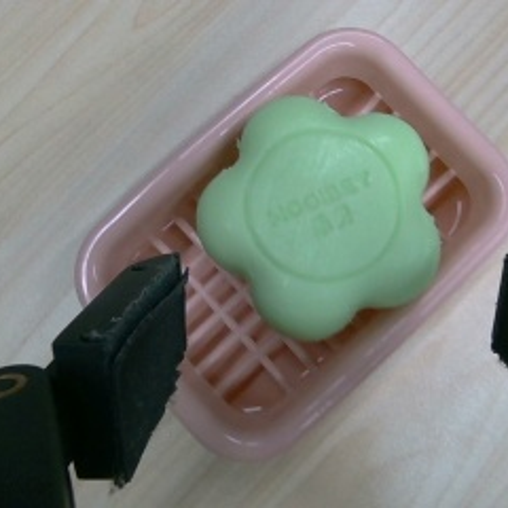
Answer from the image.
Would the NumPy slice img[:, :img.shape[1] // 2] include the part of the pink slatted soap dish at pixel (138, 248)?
Yes.
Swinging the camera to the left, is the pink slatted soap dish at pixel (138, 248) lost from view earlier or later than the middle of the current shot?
Later.
